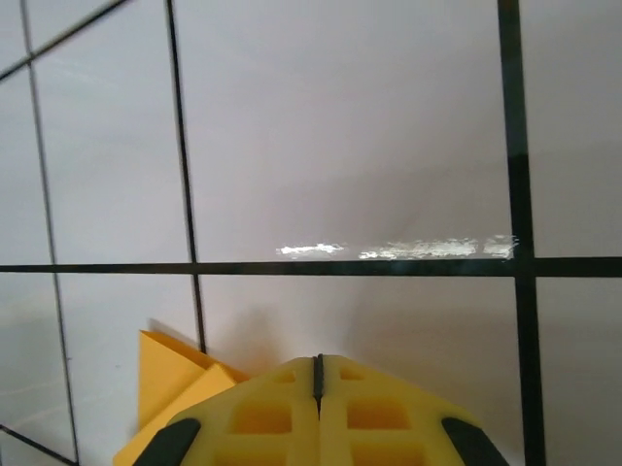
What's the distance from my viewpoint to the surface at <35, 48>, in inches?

6.9 inches

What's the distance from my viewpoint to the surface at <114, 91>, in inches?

5.8 inches

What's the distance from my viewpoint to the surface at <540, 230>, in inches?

3.0 inches

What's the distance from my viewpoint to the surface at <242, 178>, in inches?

4.6 inches

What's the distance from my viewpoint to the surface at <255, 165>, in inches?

4.5 inches

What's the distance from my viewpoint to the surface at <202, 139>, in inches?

4.9 inches

